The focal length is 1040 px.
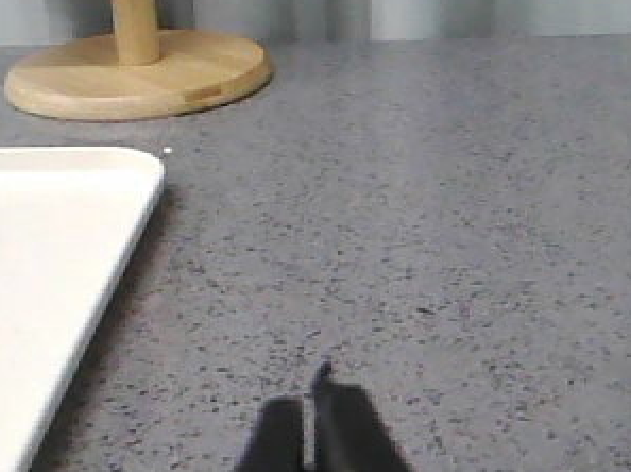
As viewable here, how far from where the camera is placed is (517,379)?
12.18 inches

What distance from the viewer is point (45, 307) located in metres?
0.357

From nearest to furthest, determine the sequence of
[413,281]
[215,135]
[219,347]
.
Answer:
1. [219,347]
2. [413,281]
3. [215,135]

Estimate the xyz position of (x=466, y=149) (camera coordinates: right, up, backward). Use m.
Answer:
(0.069, 0.040, -0.480)

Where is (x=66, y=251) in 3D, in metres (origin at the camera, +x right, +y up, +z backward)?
(-0.094, -0.006, -0.393)

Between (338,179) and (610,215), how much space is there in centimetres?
11.5

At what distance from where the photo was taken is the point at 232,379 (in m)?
0.315

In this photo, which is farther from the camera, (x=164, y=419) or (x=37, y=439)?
(x=164, y=419)

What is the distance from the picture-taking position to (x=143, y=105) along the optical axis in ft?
1.760

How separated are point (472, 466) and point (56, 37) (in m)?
0.502

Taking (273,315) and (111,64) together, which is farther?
(111,64)

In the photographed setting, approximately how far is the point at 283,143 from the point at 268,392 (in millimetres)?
210

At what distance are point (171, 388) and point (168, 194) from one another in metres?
0.150

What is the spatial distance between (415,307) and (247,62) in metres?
0.272

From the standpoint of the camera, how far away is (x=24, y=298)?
36.2 centimetres

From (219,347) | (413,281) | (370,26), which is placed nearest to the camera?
(219,347)

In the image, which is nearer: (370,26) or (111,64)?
(111,64)

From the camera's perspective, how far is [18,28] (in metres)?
0.688

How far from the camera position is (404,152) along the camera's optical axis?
483 millimetres

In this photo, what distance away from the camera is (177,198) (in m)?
0.441

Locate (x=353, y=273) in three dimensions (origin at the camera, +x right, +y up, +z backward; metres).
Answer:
(0.014, -0.013, -0.375)

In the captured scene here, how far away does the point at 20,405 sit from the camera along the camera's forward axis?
30.5cm

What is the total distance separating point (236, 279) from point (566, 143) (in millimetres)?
191
